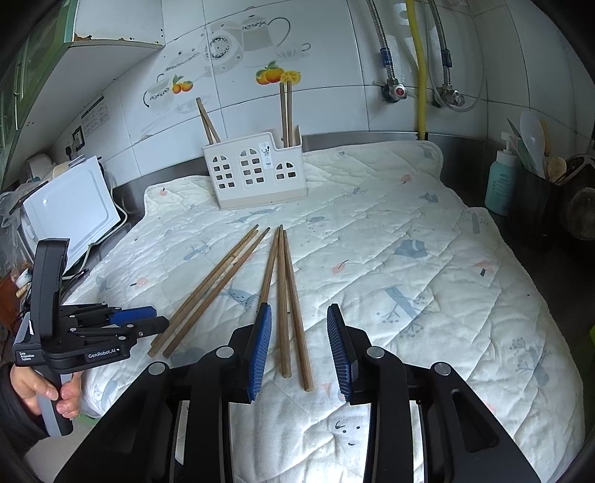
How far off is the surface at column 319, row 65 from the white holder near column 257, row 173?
28.0 cm or so.
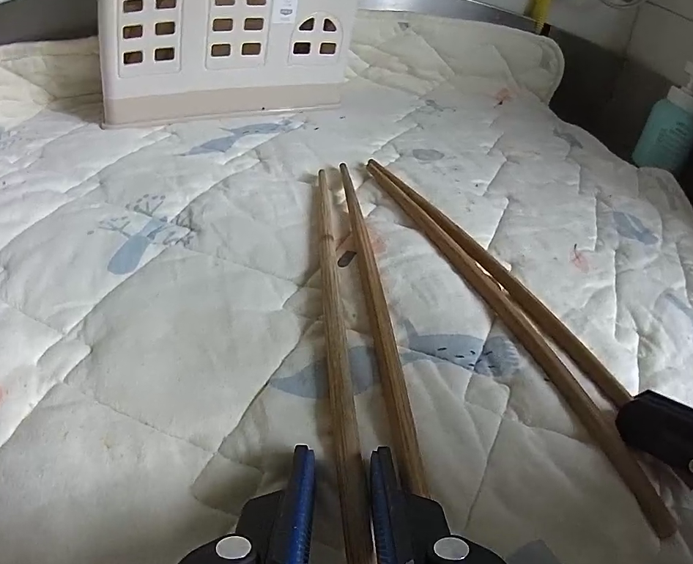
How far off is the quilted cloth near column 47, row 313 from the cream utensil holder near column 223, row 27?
22.6 cm or so.
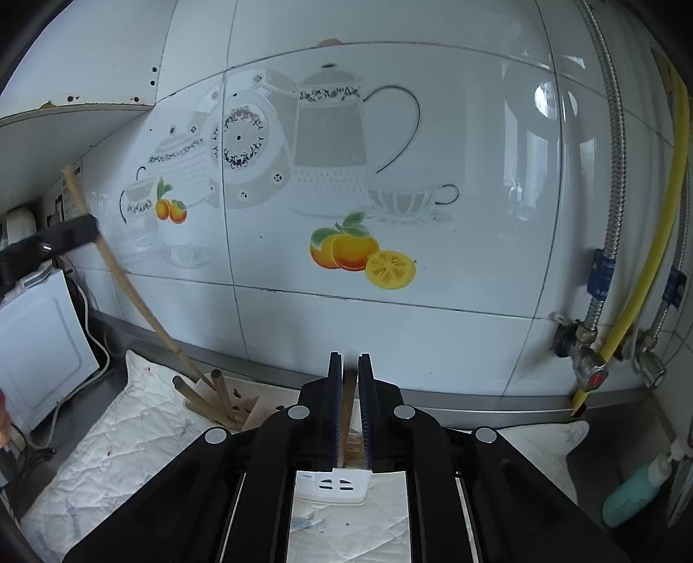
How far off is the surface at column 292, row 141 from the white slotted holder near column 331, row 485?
33.9 cm or so.
